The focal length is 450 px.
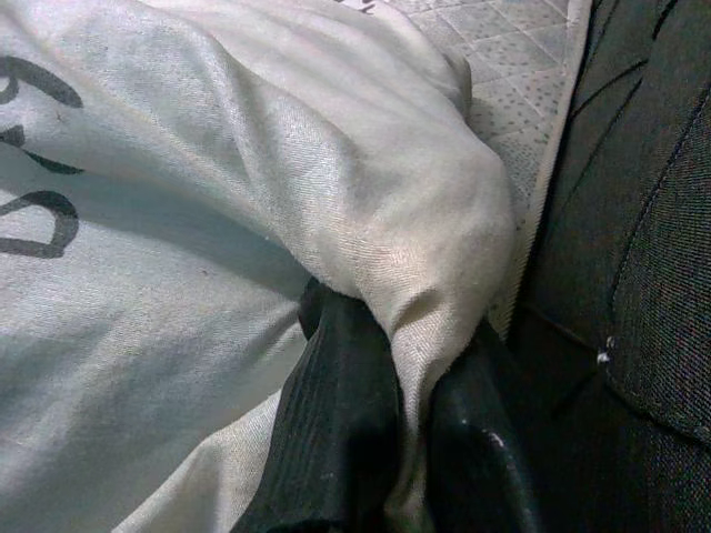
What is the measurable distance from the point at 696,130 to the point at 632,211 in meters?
0.053

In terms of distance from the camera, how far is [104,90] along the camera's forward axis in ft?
0.293

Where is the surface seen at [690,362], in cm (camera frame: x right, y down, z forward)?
(11.2, 3.4, 15.2)

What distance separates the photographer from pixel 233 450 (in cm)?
8.2

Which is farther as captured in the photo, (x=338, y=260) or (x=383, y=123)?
(x=383, y=123)

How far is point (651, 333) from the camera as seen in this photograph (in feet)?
0.601

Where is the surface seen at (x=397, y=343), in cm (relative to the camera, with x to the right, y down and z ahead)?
(0.5, 1.2, 6.4)

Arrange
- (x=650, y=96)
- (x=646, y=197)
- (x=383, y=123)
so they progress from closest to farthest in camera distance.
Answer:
(x=383, y=123), (x=646, y=197), (x=650, y=96)

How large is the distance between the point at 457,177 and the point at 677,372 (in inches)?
5.02

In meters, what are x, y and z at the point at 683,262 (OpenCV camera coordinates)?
(0.129, 0.001, 0.178)

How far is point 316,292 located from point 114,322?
0.143 feet

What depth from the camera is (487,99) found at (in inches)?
22.83

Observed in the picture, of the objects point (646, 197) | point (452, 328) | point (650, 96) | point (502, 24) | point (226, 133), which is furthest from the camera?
point (502, 24)

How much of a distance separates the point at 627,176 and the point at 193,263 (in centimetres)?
27.9

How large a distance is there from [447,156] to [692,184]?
0.159 metres

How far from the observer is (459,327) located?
6.3cm

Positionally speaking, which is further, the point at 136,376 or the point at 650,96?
the point at 650,96

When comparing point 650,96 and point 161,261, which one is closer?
point 161,261

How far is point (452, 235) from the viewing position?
0.073 meters

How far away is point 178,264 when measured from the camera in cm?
10.1

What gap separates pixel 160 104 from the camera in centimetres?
8.7

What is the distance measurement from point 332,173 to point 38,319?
0.211 feet

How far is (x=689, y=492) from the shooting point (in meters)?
0.136
